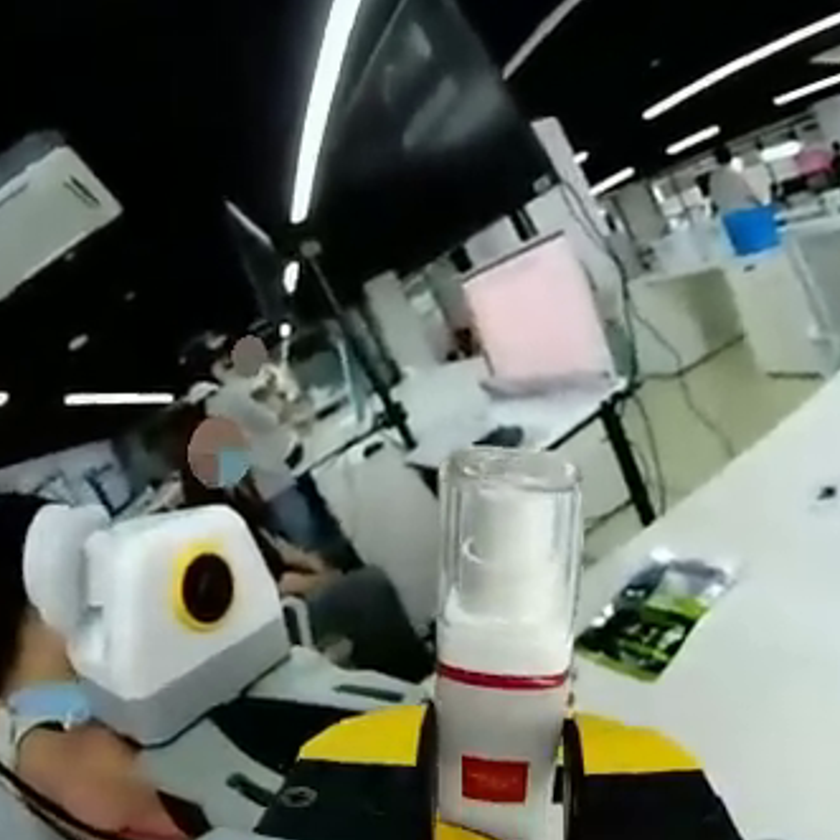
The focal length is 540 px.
Toward the bottle at (508, 567), the monitor at (437, 156) must move in the image in this vertical direction: down.
With the monitor at (437, 156) as reference, camera depth of the bottle at (508, 567): closer.
